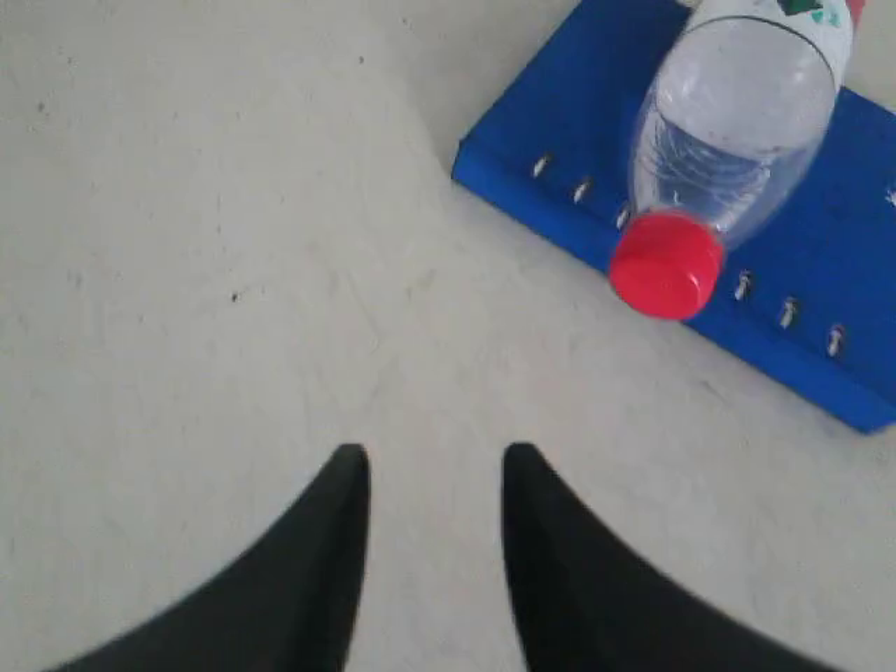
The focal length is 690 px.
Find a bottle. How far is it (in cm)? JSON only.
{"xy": [735, 126], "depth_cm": 24.9}
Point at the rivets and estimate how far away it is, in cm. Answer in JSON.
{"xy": [742, 284], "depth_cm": 26.6}
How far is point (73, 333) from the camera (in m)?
0.25
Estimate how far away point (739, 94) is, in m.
0.25
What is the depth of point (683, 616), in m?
0.07
